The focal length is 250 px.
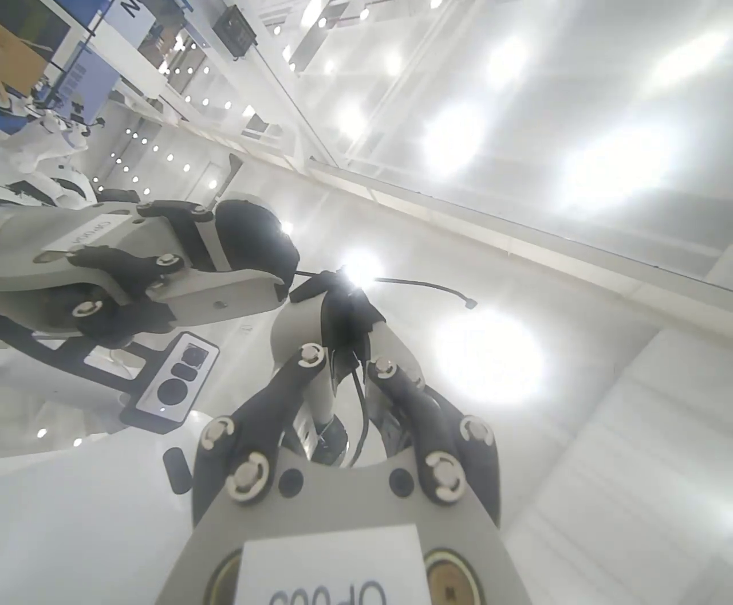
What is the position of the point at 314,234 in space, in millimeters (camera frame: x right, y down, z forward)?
(-560, -976, 3764)

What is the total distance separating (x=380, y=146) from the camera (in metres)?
3.271

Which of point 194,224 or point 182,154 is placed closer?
point 194,224

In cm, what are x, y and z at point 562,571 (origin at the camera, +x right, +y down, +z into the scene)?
(106.8, 137.6, 129.7)

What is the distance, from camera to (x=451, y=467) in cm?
6.5

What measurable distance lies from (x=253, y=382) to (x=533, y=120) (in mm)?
4165

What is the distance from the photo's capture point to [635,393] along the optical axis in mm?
1503

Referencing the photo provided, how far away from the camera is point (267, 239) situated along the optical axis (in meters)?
0.189

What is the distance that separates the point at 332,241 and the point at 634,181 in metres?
2.865

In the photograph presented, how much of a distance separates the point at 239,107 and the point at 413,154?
14.080 ft

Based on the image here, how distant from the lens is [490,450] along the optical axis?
73 mm

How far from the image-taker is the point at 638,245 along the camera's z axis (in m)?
1.688

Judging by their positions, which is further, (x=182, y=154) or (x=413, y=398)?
(x=182, y=154)

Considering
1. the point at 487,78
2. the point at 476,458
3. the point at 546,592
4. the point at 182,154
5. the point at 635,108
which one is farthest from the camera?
the point at 182,154

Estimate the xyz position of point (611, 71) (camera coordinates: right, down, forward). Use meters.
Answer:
(2.261, -2.003, 2.230)

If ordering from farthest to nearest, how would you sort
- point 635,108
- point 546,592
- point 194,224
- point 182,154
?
point 182,154 → point 635,108 → point 546,592 → point 194,224

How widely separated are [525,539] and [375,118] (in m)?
4.319

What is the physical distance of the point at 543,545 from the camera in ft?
4.564

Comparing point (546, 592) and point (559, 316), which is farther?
point (559, 316)

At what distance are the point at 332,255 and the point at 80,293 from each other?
3.447 meters

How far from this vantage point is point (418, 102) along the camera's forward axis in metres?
3.164

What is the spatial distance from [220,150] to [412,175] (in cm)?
484.2

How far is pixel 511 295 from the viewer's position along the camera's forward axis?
7.537ft
